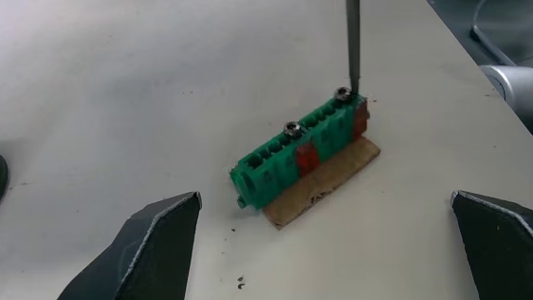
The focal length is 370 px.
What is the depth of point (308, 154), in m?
0.113
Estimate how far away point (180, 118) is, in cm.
14.3
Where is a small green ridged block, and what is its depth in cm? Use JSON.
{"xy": [270, 168], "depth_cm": 10.6}
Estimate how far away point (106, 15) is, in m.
0.198
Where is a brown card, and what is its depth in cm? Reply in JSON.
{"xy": [331, 175], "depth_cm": 11.8}
